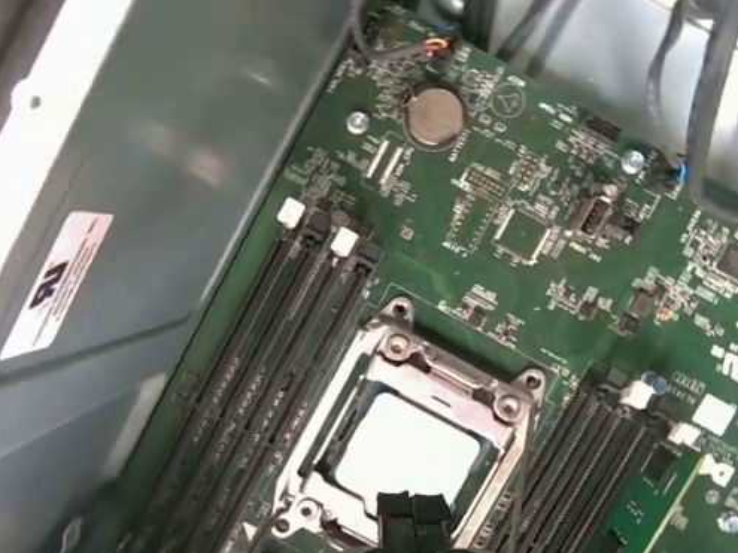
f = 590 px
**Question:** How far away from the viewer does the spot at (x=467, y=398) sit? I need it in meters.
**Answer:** 0.214 m

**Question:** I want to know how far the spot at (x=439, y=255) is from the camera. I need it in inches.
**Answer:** 8.7 in

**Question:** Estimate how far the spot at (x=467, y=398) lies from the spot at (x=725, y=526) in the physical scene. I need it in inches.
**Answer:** 4.4 in

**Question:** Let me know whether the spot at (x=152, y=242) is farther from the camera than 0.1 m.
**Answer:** yes

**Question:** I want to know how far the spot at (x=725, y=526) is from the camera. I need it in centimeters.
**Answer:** 21.9 cm

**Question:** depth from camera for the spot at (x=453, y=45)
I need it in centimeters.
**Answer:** 21.6 cm

